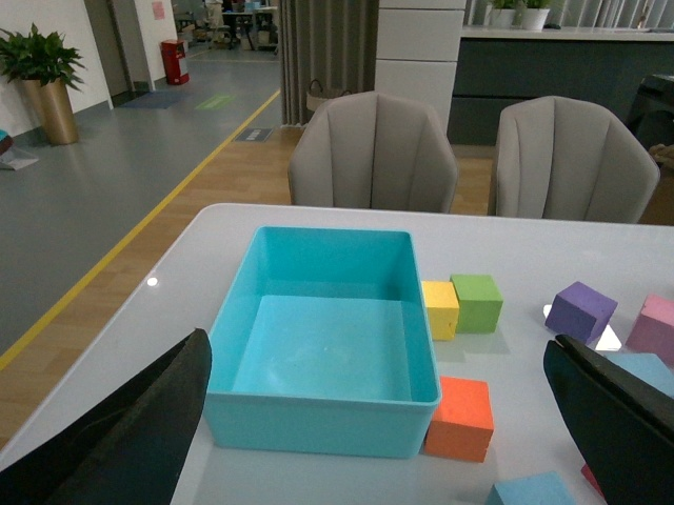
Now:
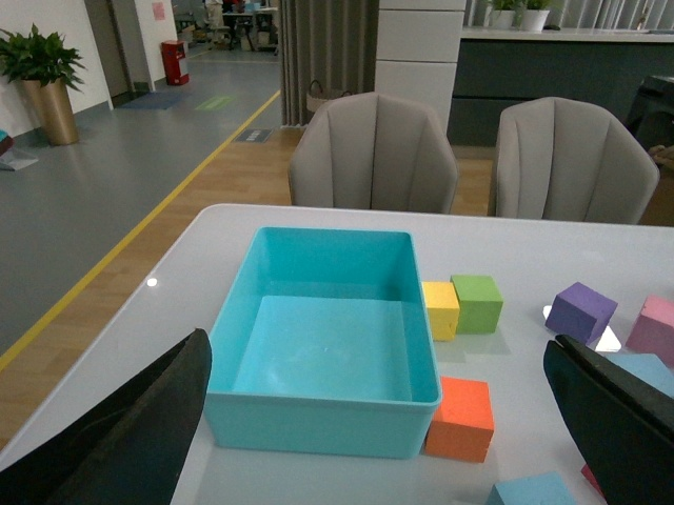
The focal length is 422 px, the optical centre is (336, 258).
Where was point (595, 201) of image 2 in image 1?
[595, 200]
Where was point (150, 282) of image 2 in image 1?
[150, 281]
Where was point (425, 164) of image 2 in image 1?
[425, 163]
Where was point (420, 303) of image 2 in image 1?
[420, 303]
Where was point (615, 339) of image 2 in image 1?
[615, 338]
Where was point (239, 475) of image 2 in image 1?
[239, 474]
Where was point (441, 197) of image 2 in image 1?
[441, 196]
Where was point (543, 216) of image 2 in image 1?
[544, 215]
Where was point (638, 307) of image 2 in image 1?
[638, 307]
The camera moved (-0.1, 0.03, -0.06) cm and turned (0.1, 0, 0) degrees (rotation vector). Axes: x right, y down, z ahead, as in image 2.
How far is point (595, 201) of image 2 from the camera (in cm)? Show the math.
Match in image 1: (595, 200)
Lens distortion: small
Without the rotation = (595, 200) rotated by (-0.1, 0, 0) degrees = (595, 201)
Disparity in x = 595 - 595 = 0 px, too small to triangulate
Depth ≈ 103.8 cm
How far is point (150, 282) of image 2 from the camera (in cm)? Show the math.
Match in image 1: (150, 281)
Lens distortion: small
Without the rotation = (150, 281) rotated by (-0.1, 0, 0) degrees = (150, 282)
Disparity in x = 150 - 150 = 0 px, too small to triangulate
Depth ≈ 70.5 cm
